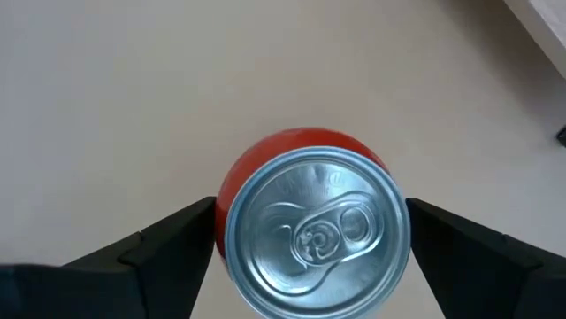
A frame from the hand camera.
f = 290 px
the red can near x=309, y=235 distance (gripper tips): 2.2 centimeters.
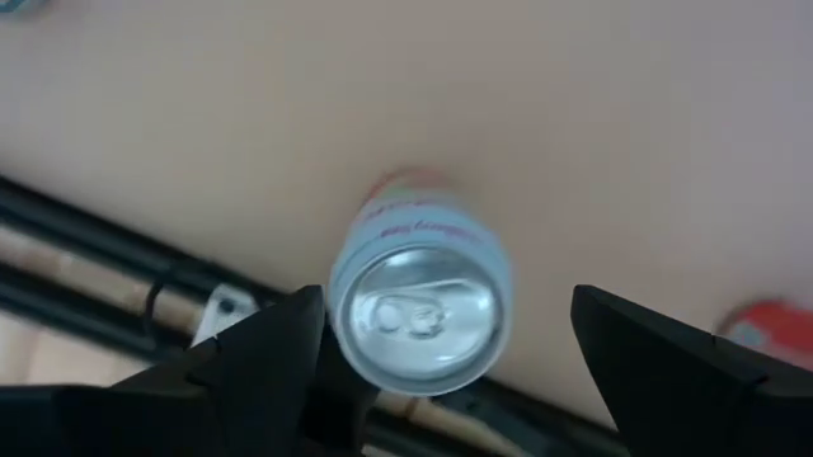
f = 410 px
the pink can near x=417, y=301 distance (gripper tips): 3.3 centimeters.
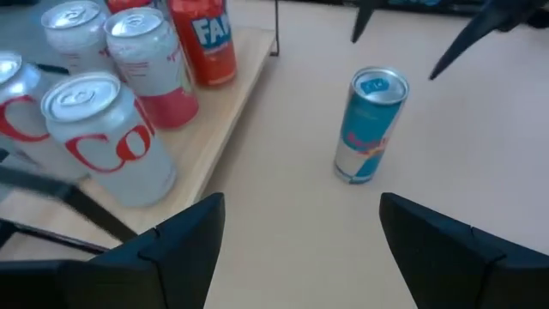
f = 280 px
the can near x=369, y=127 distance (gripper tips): 18.0 centimeters.
